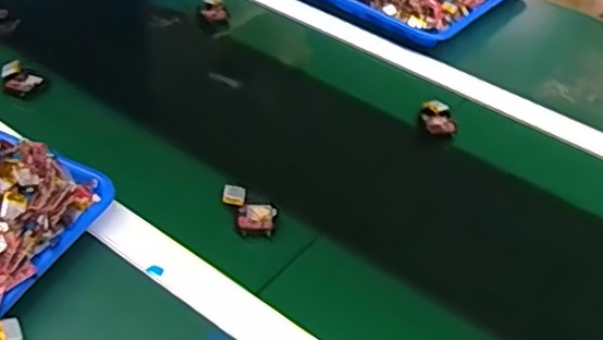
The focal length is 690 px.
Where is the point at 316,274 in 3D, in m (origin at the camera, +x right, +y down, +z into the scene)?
(0.012, 0.088, 0.588)

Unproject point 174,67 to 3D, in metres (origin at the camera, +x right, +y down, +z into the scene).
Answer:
(-0.242, -0.195, 1.292)

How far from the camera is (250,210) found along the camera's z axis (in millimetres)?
618

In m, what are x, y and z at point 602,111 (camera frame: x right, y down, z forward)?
(0.348, -0.068, 0.818)

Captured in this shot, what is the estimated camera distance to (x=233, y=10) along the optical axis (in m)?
1.208

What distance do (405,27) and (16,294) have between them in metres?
0.565

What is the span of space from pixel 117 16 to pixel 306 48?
37.2 cm

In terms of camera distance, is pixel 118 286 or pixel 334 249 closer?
pixel 118 286

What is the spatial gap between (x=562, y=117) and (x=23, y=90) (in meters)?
0.605

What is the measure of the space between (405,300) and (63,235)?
11.29 inches

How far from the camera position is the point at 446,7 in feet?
2.948

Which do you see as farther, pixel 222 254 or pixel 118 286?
pixel 222 254

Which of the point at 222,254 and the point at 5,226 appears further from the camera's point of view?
the point at 222,254

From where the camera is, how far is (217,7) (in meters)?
0.874

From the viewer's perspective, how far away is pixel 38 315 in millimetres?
503

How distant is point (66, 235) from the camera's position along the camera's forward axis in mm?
543

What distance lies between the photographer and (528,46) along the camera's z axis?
3.176 feet

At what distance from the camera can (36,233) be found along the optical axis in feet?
1.730

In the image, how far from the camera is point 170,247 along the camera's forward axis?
1.935 ft

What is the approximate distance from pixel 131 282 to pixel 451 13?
561 millimetres

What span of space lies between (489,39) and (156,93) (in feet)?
2.109
